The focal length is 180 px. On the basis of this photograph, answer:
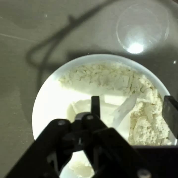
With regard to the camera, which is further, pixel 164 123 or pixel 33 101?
pixel 33 101

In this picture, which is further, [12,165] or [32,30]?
[12,165]

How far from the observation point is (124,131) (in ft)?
0.668

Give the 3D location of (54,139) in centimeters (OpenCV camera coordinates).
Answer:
(-1.9, 2.8, 10.1)

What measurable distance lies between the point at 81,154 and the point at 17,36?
0.196 metres

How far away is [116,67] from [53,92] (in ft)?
0.239

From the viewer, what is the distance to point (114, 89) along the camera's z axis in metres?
0.198

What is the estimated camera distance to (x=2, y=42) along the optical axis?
0.938 feet

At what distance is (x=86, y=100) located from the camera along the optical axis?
0.666 feet

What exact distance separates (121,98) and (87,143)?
90 mm

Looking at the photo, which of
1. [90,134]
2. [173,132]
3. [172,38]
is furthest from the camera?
[172,38]

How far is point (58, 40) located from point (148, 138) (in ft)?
0.600

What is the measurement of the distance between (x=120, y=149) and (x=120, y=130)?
0.122 meters

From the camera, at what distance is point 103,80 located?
0.197 metres

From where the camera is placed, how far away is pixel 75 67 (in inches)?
7.72

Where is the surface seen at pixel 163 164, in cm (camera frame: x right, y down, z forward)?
(3.5, 3.5, 8.2)

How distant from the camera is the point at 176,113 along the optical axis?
0.135 meters

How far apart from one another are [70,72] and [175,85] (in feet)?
0.491

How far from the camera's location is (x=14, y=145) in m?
0.307

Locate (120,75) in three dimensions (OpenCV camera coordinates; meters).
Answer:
(0.034, -0.015, 0.194)

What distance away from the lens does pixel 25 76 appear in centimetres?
28.7

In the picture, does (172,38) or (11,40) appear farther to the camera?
(11,40)

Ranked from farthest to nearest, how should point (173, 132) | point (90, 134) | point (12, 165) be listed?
point (12, 165) > point (173, 132) > point (90, 134)
